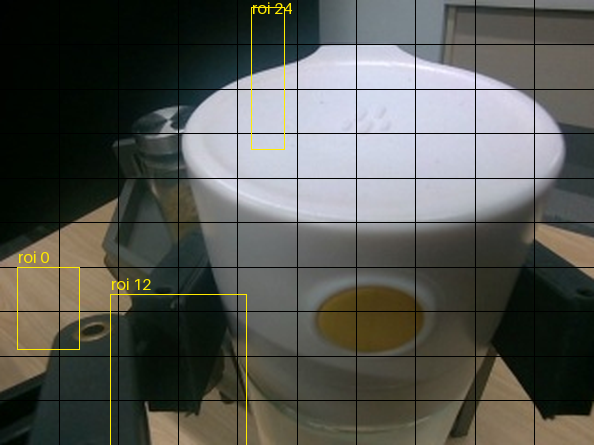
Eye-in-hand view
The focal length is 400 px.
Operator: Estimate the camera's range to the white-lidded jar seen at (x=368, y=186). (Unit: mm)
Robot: 52mm.
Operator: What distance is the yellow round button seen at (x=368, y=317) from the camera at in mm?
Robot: 56mm.
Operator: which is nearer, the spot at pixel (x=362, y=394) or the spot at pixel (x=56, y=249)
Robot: The spot at pixel (x=362, y=394).
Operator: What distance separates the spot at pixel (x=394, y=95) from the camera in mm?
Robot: 70mm.
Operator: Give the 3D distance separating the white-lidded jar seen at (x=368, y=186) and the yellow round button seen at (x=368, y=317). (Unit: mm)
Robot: 19mm.
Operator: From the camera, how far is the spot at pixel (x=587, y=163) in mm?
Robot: 1678mm.
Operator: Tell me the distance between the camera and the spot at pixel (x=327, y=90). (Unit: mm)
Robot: 73mm.
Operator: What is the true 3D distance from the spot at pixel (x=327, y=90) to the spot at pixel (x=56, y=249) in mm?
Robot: 575mm.
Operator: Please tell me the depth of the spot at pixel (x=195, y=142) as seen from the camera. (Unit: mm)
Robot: 62mm.
